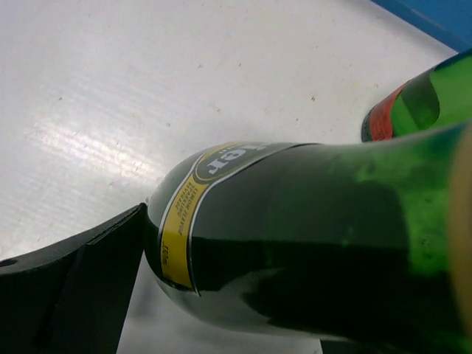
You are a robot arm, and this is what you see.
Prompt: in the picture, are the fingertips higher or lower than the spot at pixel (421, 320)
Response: higher

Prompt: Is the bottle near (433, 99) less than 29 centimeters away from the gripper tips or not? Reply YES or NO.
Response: YES

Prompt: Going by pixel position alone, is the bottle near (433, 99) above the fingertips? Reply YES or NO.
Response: YES

